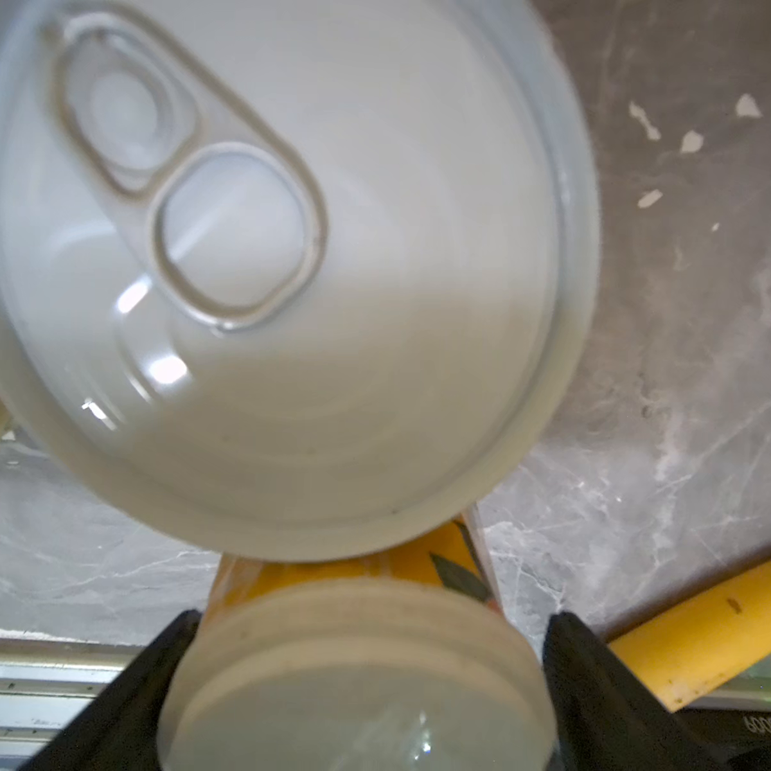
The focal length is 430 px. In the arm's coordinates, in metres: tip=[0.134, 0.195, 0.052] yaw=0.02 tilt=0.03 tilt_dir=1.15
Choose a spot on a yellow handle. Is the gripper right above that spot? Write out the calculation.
Yellow handle: pixel (742, 602)
Spot straight below the gripper: (372, 486)
Error right in the image ≈ 0.127 m
Error up in the image ≈ -0.039 m
Image right, in the arm's axes = (cos(yaw), sin(yaw)) = (cos(0.02), sin(0.02)) = (1.000, 0.020)
Image up, in the arm's axes = (-sin(yaw), cos(yaw)) = (-0.020, 1.000)
Move = error right × image right + error up × image up = 0.127 × (1.000, 0.020) + (-0.039) × (-0.020, 1.000) = (0.128, -0.036) m
Target = tip + move = (0.134, 0.195) + (0.128, -0.036) = (0.262, 0.159) m
Distance to move = √(0.128² + (-0.036)²) = 0.133 m
Lined up (within 0.02 m)? 0.133 ≥ 0.02, so no
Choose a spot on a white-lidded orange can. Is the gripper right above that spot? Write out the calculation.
White-lidded orange can: pixel (356, 682)
Spot straight below the gripper: (372, 486)
Error right in the image ≈ -0.003 m
Error up in the image ≈ 0.026 m, ignoring height (the point only appears below the landing spot because of the viewpoint)
Image right, in the arm's axes = (cos(yaw), sin(yaw)) = (cos(0.02), sin(0.02)) = (1.000, 0.020)
Image up, in the arm's axes = (-sin(yaw), cos(yaw)) = (-0.020, 1.000)
Move = error right × image right + error up × image up = -0.003 × (1.000, 0.020) + 0.026 × (-0.020, 1.000) = (-0.004, 0.026) m
Target = tip + move = (0.134, 0.195) + (-0.004, 0.026) = (0.130, 0.221) m
Distance to move = √((-0.004)² + 0.026²) = 0.026 m
Lined up (within 0.02 m)? 0.026 ≥ 0.02, so no
